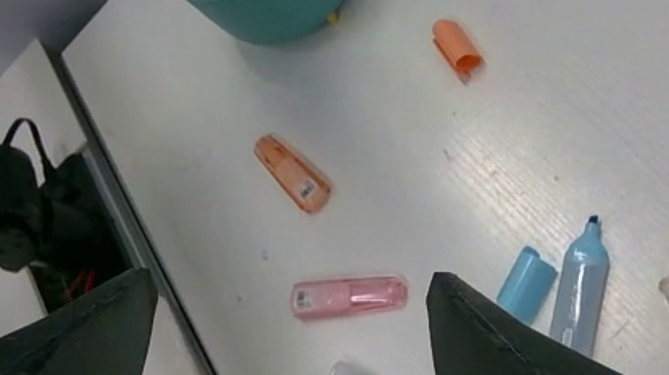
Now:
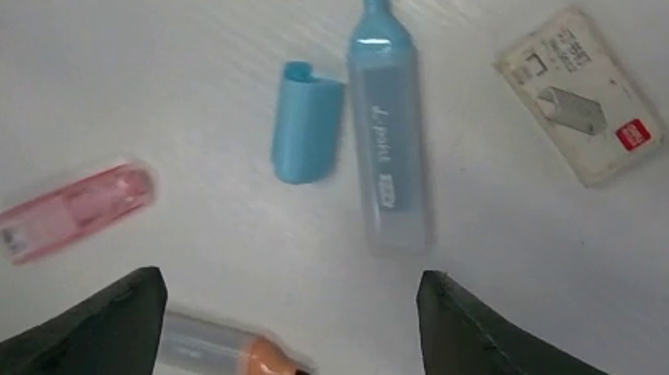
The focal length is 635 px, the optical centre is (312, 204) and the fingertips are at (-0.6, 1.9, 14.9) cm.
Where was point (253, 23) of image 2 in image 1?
[513, 220]
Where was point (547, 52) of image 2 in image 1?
out of view
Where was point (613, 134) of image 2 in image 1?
out of view
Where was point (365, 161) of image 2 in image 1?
[558, 317]
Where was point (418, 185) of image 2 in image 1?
[589, 342]
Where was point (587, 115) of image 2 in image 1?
out of view
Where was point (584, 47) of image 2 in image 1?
out of view
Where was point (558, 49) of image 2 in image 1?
out of view
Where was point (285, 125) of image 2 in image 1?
[515, 278]
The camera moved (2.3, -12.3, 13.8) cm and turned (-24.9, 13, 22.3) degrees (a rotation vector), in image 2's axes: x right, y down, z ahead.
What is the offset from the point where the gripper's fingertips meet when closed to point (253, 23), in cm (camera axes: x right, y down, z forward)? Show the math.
In image 1: (513, 220)
Lens distortion: small
With the camera's turn undone = (513, 220) rotated by (24.9, -13, -22.3) degrees = (311, -117)
Disparity in y = -117 - 23 = -140 px
Pixels from centre = -117 - 204 = -321 px
Depth = (focal length × move down - pixels from centre × move ahead) / disparity = (635 × (-12.3) - (-321) × 13.8) / (-140) = (-7810.5 - (-4429.8)) / (-140) = -3380.7 / (-140) = 24.1 cm
Right of the camera = (x - centre x) × depth / focal length = (253 - 312) × 24.1 / 635 = -2.2 cm
Down from the camera = (y - centre y) × depth / focal length = (23 - 204) × 24.1 / 635 = -6.9 cm
From the fingertips = (right, down, depth) - fingertips = (-2.2, -6.9, 24.1) - (-0.6, 1.9, 14.9) = (-1.6, -8.8, 9.2) cm
Between the fingers? no
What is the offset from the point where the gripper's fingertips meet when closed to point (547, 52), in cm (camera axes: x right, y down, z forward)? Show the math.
In image 1: out of view, so can't triangulate
Depth ≈ 20.7 cm
Right of the camera = (x - centre x) × depth / focal length = (547 - 312) × 20.7 / 635 = 7.7 cm
Down from the camera = (y - centre y) × depth / focal length = (52 - 204) × 20.7 / 635 = -5.0 cm
From the fingertips = (right, down, depth) - fingertips = (7.7, -5.0, 20.7) - (-0.6, 1.9, 14.9) = (8.3, -6.9, 5.8) cm
Between the fingers? no
